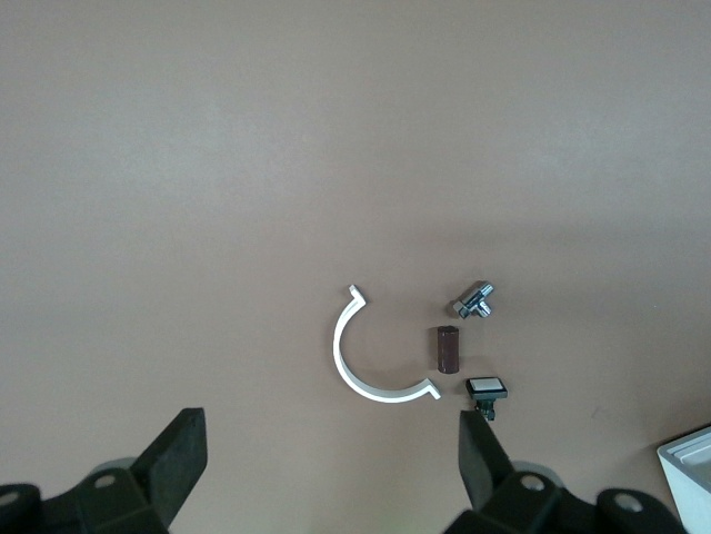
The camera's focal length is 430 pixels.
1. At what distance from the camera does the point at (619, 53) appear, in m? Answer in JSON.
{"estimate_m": 0.545}
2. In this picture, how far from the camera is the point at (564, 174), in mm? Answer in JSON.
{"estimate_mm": 571}
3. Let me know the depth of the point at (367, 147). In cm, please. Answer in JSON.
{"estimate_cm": 55.9}
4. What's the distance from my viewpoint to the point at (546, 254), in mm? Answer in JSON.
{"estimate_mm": 591}
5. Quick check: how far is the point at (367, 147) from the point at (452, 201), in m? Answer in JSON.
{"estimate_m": 0.134}
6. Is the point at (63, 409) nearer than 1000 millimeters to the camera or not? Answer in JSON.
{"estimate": true}
